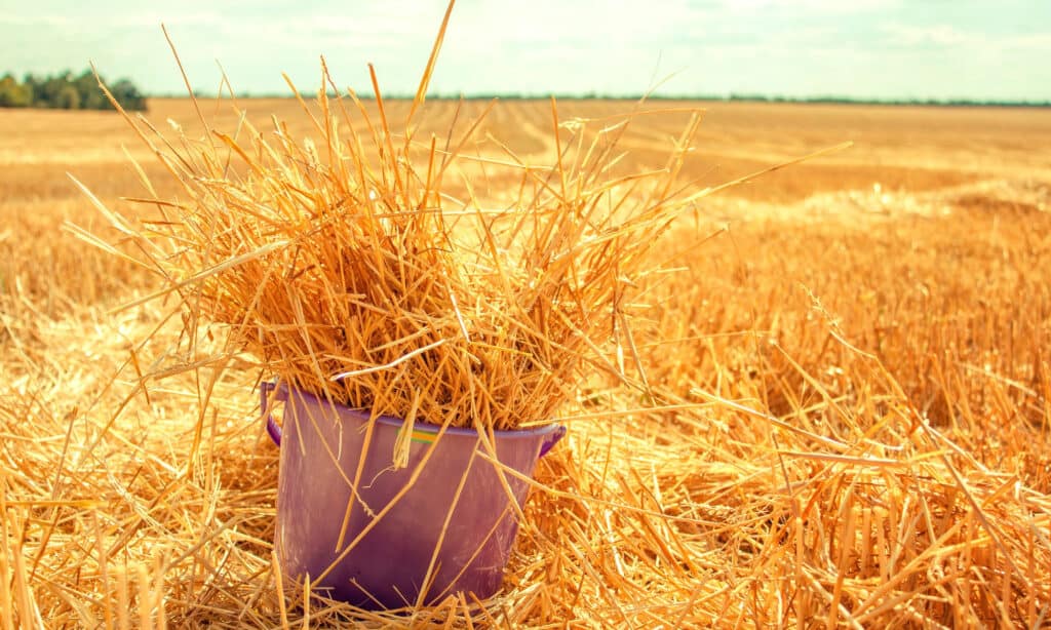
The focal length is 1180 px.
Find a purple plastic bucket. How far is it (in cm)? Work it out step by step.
Pixel: (393, 504)
Edge pixels: (277, 487), (517, 519)
Apparent size = √((517 - 277)² + (519 - 487)²) = 242 px
True size ≈ 25.2 cm
Distance = focal length × true size / apparent size = 1180 × 25.2 / 242 = 122.9 cm
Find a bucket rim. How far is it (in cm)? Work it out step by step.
Pixel: (415, 425)
Edge pixels: (276, 392), (562, 430)
Apparent size = √((562 - 276)² + (430 - 392)²) = 289 px
True size ≈ 29.7 cm
Distance = focal length × true size / apparent size = 1180 × 29.7 / 289 = 121.3 cm
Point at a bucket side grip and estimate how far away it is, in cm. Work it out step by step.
Pixel: (266, 409)
Edge pixels: (266, 381), (277, 446)
Apparent size = √((277 - 266)² + (446 - 381)²) = 66 px
True size ≈ 7.3 cm
Distance = focal length × true size / apparent size = 1180 × 7.3 / 66 = 130.5 cm
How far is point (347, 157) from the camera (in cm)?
121.3
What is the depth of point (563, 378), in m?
1.272
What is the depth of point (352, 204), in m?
1.188
